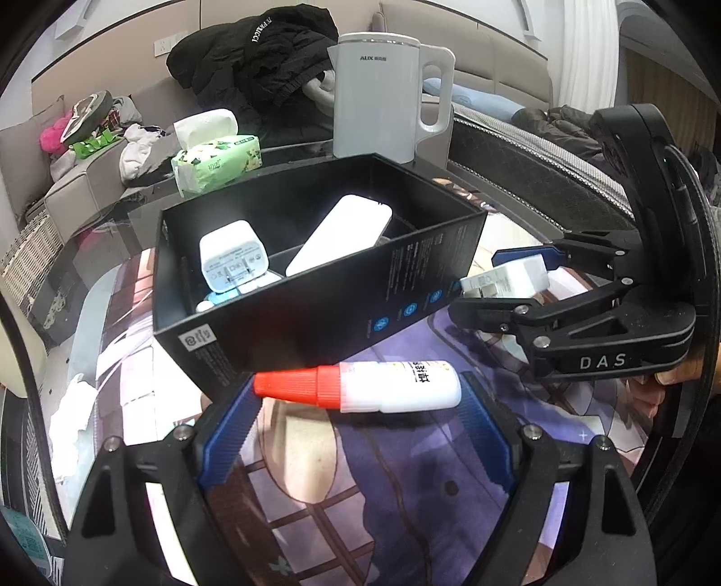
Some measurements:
1. Say which is nearer to the lens: the white charger at (x=232, y=256) or the green tissue pack at (x=216, y=162). Reply in plain English.
I'd say the white charger.
2. Which one's further back, the white kettle at (x=382, y=94) or the white power bank at (x=342, y=234)? Reply in plain English.
It would be the white kettle.
3. how far the open black box at (x=316, y=307) from the white glue bottle at (x=396, y=391)
Reply in plain English.
0.048 m
4. Tell me how far it is between the white kettle at (x=382, y=94) and the white power bank at (x=342, y=234). Reply in plain English.
Approximately 0.306 m.
